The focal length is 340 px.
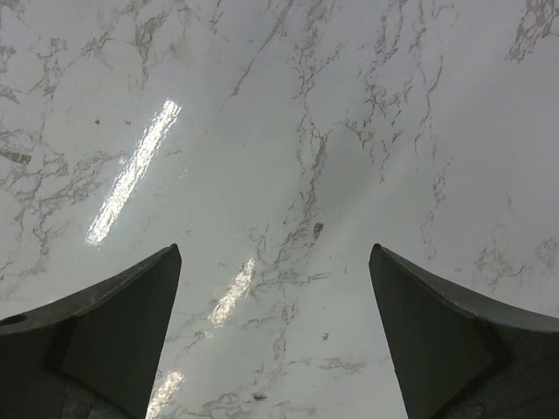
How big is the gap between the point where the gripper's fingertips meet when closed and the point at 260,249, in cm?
12.6

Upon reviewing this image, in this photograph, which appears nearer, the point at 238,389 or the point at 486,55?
the point at 486,55

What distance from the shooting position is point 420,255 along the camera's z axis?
274 millimetres

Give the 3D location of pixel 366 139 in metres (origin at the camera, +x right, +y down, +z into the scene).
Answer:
(0.066, -0.053, 0.254)

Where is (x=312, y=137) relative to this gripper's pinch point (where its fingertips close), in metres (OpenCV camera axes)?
(0.027, -0.075, 0.105)

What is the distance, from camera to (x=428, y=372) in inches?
3.73

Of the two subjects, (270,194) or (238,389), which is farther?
(238,389)

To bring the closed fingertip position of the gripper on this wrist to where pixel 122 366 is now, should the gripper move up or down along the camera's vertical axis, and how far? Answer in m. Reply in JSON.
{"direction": "down", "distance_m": 0.024}

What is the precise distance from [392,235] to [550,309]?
0.503 feet

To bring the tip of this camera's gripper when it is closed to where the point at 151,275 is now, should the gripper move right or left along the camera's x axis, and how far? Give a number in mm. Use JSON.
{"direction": "left", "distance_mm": 42}

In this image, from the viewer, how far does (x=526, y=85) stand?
245 mm

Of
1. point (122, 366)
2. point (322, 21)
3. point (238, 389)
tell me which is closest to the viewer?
point (122, 366)

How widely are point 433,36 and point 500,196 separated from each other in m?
0.131

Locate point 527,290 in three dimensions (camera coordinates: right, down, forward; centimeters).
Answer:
(20.7, 6.6, 28.0)

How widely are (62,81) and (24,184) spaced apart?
0.086 m

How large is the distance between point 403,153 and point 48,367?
0.247 metres

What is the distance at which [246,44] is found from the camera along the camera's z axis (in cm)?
23.9

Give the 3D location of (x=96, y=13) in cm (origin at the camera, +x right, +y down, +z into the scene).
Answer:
(-12.7, -13.7, 23.5)

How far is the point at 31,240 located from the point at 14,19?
0.534ft

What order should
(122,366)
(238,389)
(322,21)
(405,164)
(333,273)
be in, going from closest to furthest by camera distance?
(122,366) → (322,21) → (405,164) → (333,273) → (238,389)

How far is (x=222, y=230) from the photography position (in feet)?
0.887

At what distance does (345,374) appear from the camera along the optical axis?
11.79 inches

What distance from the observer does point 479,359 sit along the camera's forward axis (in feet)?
0.231

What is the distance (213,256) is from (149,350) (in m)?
0.160

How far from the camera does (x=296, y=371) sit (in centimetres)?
29.9

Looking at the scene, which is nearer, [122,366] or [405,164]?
[122,366]

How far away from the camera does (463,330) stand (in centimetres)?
7.6
